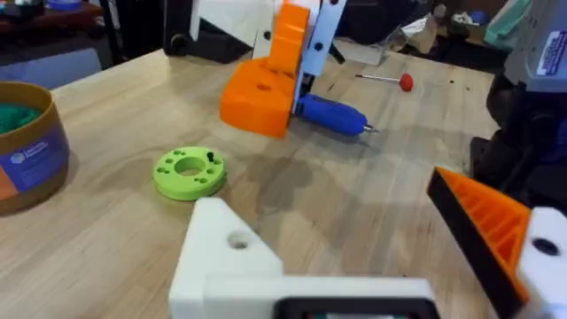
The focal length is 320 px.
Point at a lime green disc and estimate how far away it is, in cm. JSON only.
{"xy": [189, 171], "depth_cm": 42.9}
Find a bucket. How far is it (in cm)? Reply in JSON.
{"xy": [26, 151], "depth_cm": 32.4}
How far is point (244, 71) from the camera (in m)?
0.20
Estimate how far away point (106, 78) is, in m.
0.63
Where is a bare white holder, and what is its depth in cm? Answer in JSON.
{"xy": [232, 257], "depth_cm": 12.6}
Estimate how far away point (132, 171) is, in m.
0.42
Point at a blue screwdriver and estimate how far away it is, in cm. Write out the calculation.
Pixel: (330, 112)
Edges: (331, 131), (342, 103)
Span in the image = sqrt((342 - 331)^2 + (131 - 103)^2) = 30 px
Actual span: about 4.9 cm
Distance from the camera = focal length * actual span / span in the image = 320 * 4.9 / 30 = 52.3 cm
